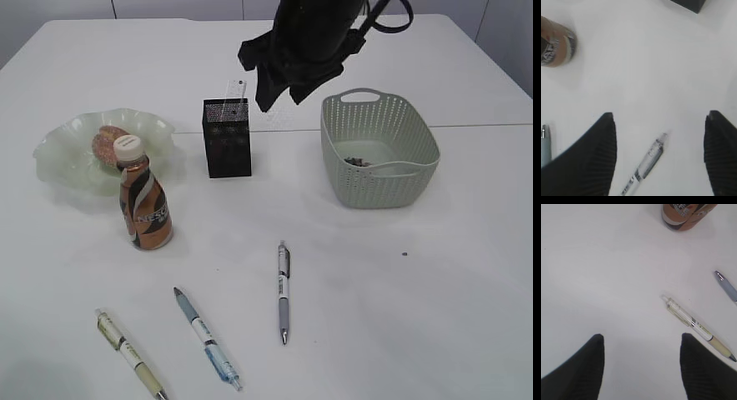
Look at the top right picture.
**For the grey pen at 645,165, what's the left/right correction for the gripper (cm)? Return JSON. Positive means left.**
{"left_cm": 1.5}

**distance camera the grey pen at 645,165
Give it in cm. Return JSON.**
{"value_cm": 31.4}

